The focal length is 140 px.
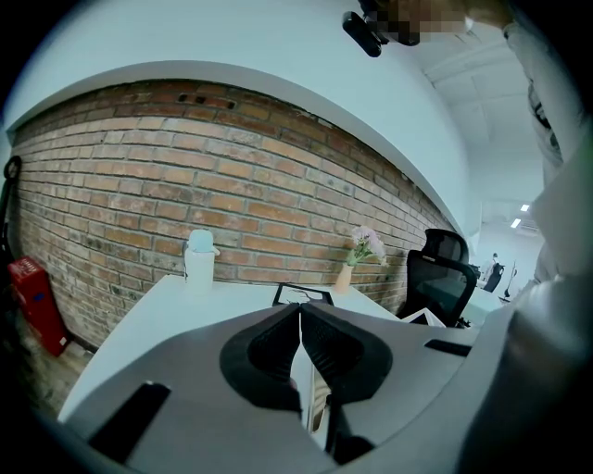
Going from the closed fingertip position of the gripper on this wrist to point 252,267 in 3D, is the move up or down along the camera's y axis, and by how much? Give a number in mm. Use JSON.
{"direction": "down", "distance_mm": 58}

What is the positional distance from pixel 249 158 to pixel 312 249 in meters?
0.405

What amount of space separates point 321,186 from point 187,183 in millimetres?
469

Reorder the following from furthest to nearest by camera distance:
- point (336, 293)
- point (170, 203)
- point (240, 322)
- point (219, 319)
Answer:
1. point (336, 293)
2. point (170, 203)
3. point (219, 319)
4. point (240, 322)

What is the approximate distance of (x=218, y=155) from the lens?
379 millimetres

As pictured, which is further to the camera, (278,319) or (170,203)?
(170,203)

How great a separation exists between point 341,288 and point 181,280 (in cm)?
60.0

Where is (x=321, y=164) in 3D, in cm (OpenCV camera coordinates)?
(9.5, -28.3, 51.0)

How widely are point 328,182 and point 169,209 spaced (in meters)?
0.579

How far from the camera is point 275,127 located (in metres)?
0.423

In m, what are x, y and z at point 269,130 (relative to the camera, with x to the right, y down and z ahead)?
(-0.100, -0.370, 0.419)

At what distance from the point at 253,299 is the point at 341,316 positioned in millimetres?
388

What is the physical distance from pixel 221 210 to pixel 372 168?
0.688 metres

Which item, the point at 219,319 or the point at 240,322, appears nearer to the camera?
the point at 240,322

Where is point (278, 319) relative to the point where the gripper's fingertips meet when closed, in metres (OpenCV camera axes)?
(-0.019, -0.004, -0.035)

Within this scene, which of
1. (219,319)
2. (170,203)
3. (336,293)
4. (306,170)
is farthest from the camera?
(336,293)

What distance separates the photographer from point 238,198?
428 mm

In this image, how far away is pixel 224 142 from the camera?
377 millimetres

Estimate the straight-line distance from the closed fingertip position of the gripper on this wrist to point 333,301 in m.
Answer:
0.430

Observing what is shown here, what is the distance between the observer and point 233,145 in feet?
1.275

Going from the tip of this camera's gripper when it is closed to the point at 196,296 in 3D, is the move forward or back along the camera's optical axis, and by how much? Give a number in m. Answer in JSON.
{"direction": "forward", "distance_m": 0.214}

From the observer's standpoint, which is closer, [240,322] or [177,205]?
[240,322]

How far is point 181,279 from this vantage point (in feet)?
1.225

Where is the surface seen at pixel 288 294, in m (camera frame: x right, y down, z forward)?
(-0.031, 0.202, 0.458)

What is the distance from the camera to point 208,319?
0.260 m

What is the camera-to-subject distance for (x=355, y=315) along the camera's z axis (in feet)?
0.249

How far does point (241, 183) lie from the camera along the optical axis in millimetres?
422
